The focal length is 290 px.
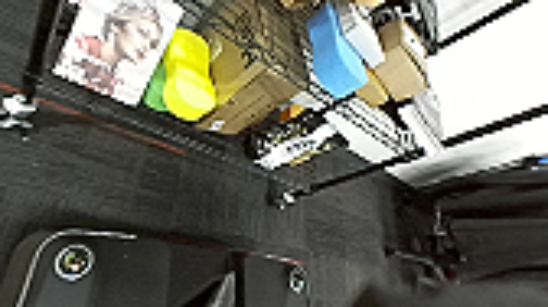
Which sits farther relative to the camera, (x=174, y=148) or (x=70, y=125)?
(x=174, y=148)

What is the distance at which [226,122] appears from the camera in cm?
82.2

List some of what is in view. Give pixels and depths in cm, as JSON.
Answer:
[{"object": "blue block", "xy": [337, 50], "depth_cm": 57.1}]

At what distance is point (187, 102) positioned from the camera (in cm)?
69.5

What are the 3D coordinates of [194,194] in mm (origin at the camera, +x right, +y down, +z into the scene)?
(-264, 113, 1014)

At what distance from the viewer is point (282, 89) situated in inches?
27.84

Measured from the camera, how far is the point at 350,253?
1503 mm

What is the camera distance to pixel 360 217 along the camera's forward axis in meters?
1.678

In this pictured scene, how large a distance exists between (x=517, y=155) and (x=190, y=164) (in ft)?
5.717

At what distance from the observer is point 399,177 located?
1978 mm

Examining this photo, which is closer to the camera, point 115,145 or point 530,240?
point 115,145

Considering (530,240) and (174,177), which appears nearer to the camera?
(174,177)

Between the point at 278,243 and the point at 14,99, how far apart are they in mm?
949

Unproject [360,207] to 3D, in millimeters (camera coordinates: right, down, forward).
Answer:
(527, 267, 1708)

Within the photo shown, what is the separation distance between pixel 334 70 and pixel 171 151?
0.648 m

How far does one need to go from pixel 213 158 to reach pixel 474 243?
127.7 cm

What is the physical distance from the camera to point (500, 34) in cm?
93.4

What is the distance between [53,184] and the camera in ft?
2.434
